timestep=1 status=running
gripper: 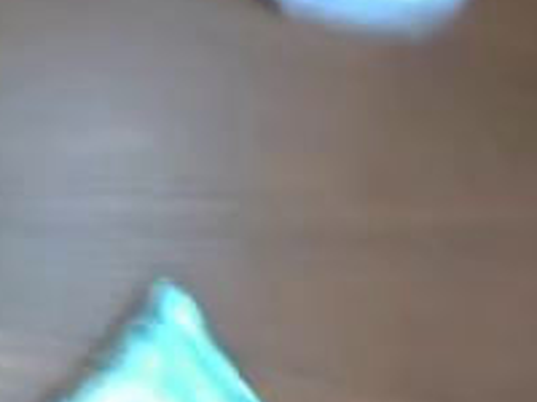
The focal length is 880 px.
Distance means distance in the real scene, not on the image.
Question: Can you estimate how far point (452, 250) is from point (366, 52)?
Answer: 5.0 in

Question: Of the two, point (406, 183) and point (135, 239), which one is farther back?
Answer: point (406, 183)

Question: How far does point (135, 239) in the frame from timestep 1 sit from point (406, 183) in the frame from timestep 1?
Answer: 6.7 in

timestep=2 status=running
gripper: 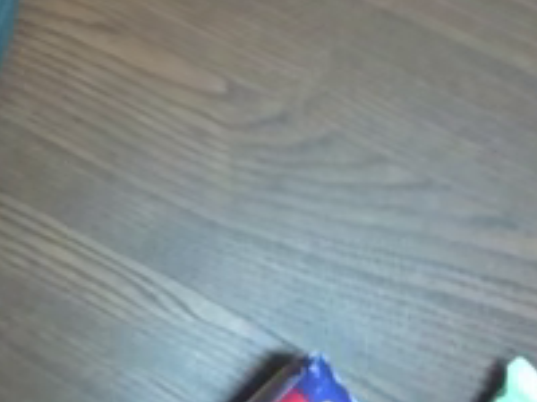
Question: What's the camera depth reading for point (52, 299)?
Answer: 19.4 in

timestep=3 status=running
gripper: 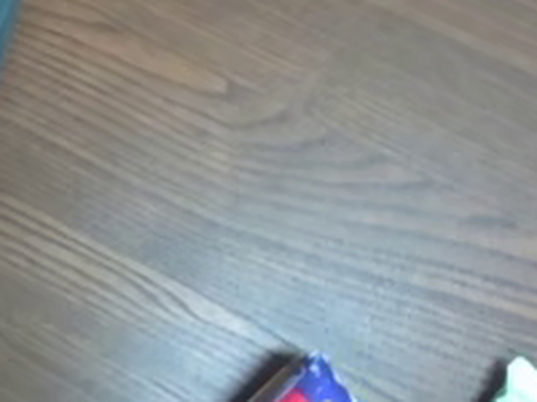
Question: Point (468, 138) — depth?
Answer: 22.2 in

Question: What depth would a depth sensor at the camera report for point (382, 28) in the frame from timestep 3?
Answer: 22.1 in

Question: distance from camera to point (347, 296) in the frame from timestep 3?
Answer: 20.9 in

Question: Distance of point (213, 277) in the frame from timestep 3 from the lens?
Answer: 20.3 in

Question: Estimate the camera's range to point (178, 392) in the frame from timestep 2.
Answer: 19.7 in

